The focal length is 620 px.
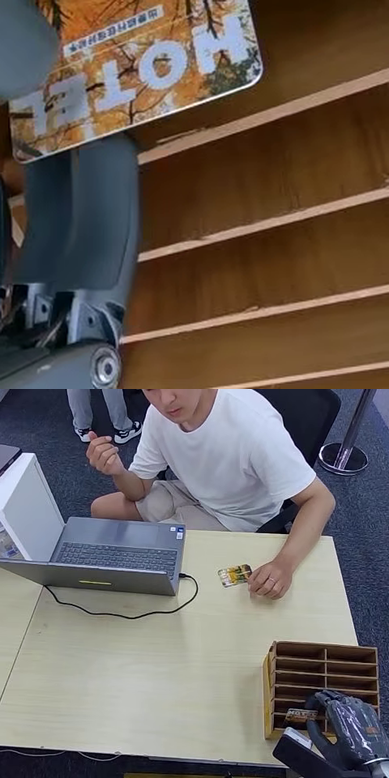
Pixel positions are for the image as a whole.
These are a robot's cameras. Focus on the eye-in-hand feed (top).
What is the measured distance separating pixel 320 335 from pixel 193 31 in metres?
0.087

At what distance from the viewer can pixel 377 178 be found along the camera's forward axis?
133mm

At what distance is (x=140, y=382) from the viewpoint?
0.567 ft

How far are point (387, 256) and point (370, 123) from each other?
29 mm

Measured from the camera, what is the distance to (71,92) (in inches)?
4.76

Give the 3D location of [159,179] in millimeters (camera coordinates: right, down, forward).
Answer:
(-9, -4, 156)

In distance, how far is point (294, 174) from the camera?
0.466 feet

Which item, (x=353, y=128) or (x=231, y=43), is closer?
(x=231, y=43)

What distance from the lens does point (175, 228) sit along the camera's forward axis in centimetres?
14.5

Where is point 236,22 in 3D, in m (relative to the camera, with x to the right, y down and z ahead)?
(0.006, -0.029, 0.111)

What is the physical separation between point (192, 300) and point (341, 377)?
5.2cm

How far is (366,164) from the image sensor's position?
13.6 cm

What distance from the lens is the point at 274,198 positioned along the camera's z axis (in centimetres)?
14.0

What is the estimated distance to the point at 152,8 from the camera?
117 millimetres

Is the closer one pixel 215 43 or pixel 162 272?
pixel 215 43

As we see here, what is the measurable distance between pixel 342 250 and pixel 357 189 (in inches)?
0.93
